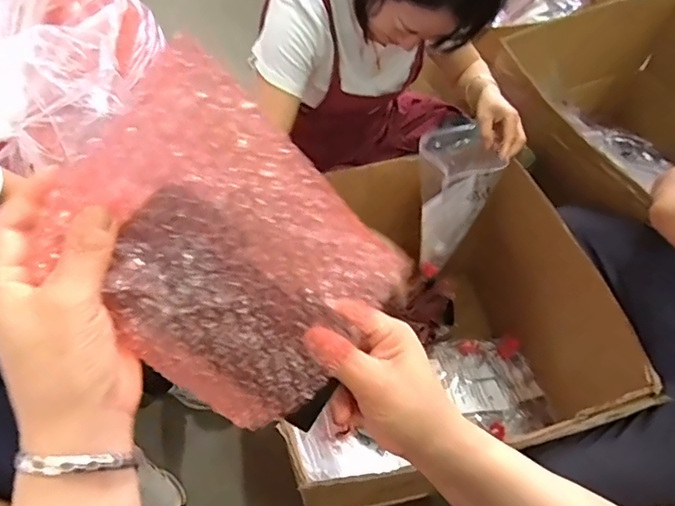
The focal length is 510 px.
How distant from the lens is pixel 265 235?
0.272 m

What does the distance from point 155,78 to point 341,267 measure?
140 millimetres

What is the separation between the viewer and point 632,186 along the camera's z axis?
968 millimetres

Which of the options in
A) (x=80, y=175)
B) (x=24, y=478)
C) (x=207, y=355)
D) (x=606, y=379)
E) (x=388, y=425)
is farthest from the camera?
(x=606, y=379)

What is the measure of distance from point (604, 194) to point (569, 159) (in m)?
0.097

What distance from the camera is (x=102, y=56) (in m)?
0.964

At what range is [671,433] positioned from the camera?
752 millimetres

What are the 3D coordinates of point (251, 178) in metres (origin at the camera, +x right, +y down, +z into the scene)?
(-0.044, -0.038, 0.262)

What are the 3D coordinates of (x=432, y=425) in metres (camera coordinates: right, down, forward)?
(0.059, 0.107, 0.314)

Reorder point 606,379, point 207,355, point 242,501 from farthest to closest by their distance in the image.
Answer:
point 242,501, point 606,379, point 207,355

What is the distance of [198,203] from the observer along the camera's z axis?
25.9 cm

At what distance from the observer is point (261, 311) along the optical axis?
0.290 metres

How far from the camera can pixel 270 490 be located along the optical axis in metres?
1.175

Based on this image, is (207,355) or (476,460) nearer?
(207,355)

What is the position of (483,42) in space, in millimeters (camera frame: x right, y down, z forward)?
(325, -471, 1173)

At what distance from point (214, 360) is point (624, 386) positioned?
0.812 metres

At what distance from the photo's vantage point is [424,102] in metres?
1.174

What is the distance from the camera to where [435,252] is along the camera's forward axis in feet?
3.739

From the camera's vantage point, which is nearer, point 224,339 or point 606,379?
point 224,339

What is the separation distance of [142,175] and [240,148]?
0.050 meters

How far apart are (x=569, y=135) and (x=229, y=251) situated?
945mm

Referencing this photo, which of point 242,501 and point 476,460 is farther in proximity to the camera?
point 242,501

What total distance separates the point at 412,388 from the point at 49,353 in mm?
200
